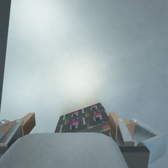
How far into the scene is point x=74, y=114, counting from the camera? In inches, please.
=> 10.3 in, roughly.
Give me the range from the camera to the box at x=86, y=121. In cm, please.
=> Estimated at 21.1 cm.
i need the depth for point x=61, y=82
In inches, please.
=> Point x=61, y=82 sits about 10.4 in away.
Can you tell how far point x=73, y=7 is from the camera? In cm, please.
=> Maybe 23.8 cm.
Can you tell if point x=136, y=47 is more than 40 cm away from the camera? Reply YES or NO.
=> NO
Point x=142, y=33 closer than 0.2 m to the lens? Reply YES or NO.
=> NO
